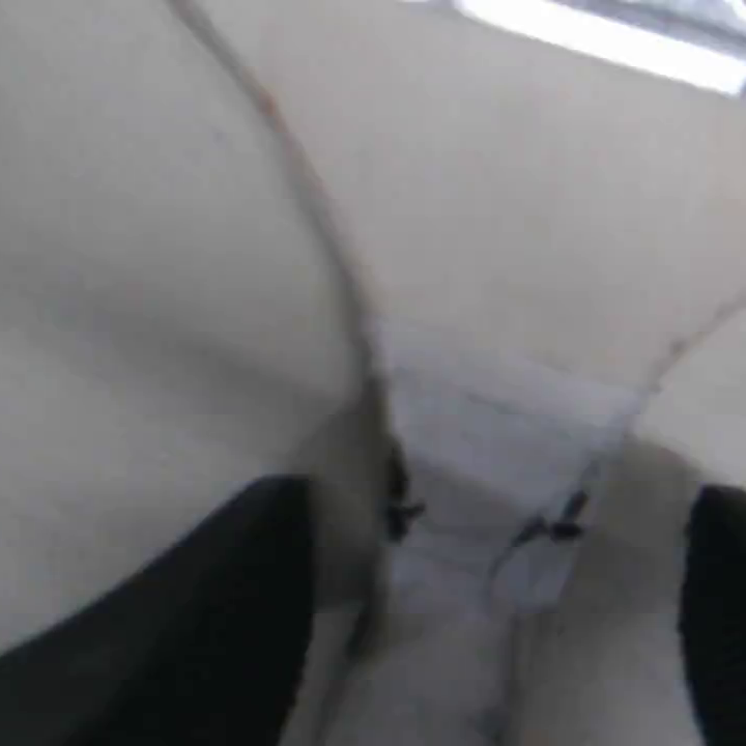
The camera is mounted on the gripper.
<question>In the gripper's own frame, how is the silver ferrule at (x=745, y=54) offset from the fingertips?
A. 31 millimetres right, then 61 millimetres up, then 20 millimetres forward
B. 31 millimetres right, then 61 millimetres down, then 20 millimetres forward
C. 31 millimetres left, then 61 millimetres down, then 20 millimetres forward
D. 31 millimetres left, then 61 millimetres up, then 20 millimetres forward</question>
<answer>A</answer>
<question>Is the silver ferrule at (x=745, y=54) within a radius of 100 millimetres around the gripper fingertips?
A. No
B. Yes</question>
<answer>B</answer>
